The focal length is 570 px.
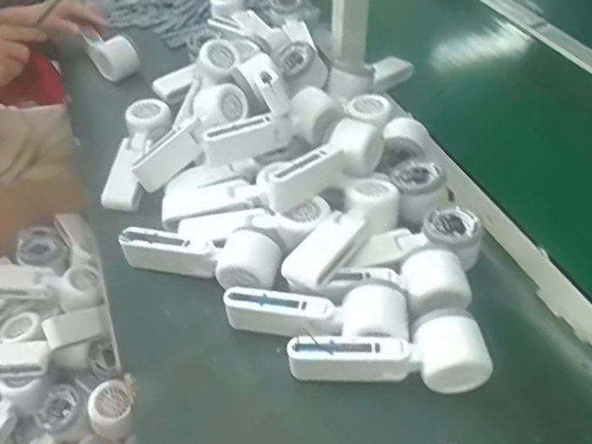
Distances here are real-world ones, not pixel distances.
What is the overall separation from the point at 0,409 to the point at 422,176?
0.561 meters

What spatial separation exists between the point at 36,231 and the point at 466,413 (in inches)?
25.66

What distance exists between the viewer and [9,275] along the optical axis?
2.413 ft

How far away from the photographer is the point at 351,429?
481mm

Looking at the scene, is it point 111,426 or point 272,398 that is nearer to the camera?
point 272,398

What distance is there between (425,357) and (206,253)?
0.228 m

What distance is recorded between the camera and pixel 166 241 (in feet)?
1.919

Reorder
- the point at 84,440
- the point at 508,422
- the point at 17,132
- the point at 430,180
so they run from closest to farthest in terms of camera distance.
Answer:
the point at 508,422, the point at 430,180, the point at 84,440, the point at 17,132

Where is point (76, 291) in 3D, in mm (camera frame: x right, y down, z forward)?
(-282, 89, 721)

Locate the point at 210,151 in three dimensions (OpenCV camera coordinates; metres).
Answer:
(-0.096, -0.079, 0.635)

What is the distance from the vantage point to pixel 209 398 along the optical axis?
20.65 inches

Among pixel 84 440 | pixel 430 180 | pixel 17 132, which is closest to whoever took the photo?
pixel 430 180

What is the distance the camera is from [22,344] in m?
0.691

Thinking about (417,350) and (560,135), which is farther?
(560,135)

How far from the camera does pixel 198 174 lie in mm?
667

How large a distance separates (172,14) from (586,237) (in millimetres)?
773

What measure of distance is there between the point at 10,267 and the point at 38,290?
60mm

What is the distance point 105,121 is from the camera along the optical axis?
101.6 centimetres

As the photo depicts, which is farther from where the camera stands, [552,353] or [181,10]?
[181,10]

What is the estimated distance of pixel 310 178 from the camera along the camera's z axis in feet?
1.951

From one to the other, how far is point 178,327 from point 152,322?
0.100ft

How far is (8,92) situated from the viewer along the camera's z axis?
109.6 centimetres

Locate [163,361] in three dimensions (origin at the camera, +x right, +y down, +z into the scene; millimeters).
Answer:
(-132, 138, 560)
